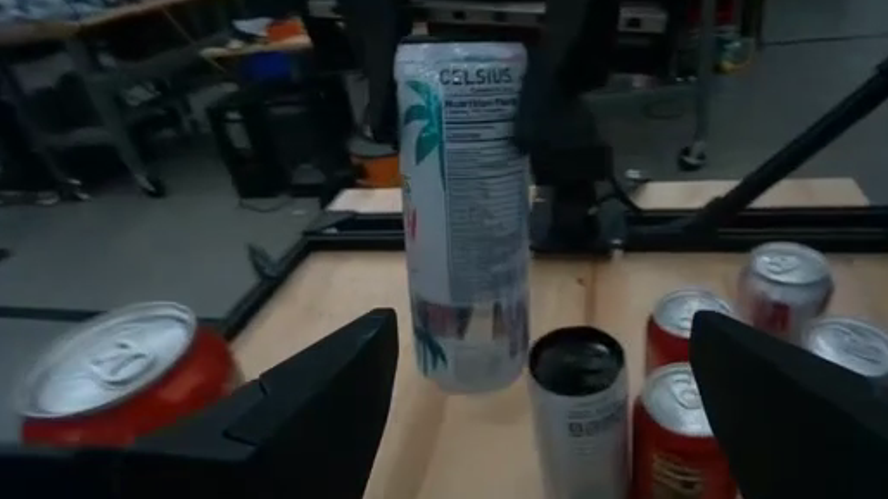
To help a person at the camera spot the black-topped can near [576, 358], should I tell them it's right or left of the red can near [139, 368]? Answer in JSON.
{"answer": "right"}
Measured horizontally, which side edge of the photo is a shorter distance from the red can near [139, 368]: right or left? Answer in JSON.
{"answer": "left"}
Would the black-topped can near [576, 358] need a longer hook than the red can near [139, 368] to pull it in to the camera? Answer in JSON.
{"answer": "yes"}
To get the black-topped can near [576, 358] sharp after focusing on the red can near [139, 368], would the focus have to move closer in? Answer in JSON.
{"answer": "no"}
